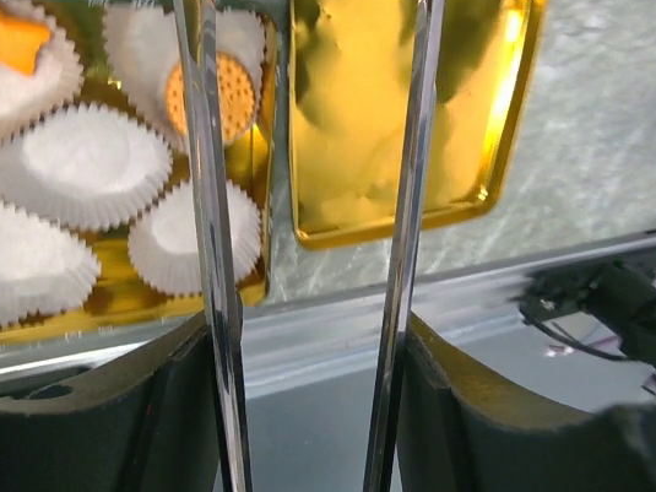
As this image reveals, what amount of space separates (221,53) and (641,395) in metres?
0.852

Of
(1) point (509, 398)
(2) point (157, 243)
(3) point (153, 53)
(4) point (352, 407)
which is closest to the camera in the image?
(1) point (509, 398)

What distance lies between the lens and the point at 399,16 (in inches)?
11.44

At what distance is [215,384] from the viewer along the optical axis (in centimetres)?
11.4

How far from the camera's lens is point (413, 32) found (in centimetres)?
29.9

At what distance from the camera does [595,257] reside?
1.650 feet

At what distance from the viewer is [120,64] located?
0.219 metres

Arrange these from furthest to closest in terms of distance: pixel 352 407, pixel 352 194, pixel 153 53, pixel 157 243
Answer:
pixel 352 407 → pixel 352 194 → pixel 157 243 → pixel 153 53

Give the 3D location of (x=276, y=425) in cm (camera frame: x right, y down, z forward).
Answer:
(-4.9, 17.0, 45.4)

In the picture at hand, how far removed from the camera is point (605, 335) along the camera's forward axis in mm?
604

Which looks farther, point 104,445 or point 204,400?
point 204,400

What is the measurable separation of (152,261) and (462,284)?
0.287 m

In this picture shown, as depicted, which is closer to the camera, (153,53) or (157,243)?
(153,53)

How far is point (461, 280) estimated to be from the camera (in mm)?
447

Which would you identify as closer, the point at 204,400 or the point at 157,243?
the point at 204,400

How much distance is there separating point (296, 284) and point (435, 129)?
0.510 ft

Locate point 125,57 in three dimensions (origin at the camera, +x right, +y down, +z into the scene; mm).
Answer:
(-92, -86, 217)

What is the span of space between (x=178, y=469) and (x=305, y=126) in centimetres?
24.5

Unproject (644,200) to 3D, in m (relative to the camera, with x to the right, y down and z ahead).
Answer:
(0.329, -0.047, 0.492)

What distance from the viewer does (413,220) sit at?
10.6cm

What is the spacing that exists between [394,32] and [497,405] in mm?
273

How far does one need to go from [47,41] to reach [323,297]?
254 millimetres

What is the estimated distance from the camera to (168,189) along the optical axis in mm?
268
